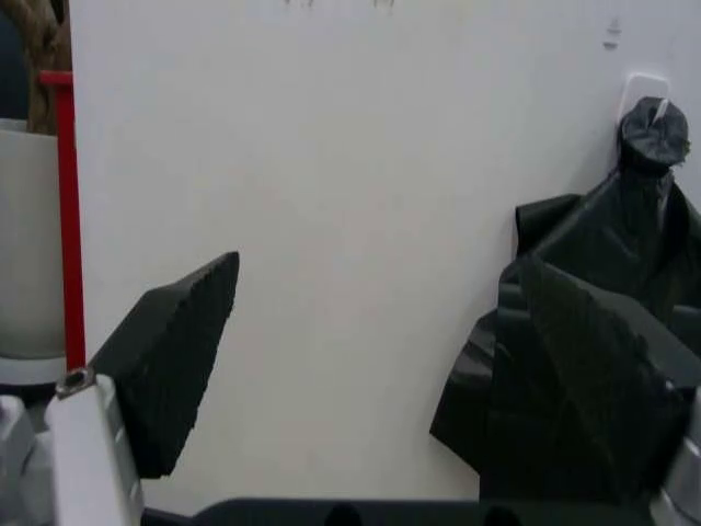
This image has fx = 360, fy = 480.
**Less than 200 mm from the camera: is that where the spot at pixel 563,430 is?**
no

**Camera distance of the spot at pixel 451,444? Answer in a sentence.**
The scene depth at the spot at pixel 451,444 is 467 mm.

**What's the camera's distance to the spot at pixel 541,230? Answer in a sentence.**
In camera coordinates, the spot at pixel 541,230 has a depth of 428 mm.

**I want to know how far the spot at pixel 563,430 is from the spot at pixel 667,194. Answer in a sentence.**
The Euclidean distance from the spot at pixel 563,430 to the spot at pixel 667,194 measures 234 mm.

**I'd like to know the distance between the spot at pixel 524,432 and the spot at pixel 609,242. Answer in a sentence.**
As the crow flies, the spot at pixel 524,432 to the spot at pixel 609,242 is 197 mm.

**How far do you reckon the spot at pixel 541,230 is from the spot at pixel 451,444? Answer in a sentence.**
The direct distance between the spot at pixel 541,230 and the spot at pixel 451,444 works out to 233 mm.

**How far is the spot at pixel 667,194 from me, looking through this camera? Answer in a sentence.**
Measured from the camera, the spot at pixel 667,194 is 399 mm away.

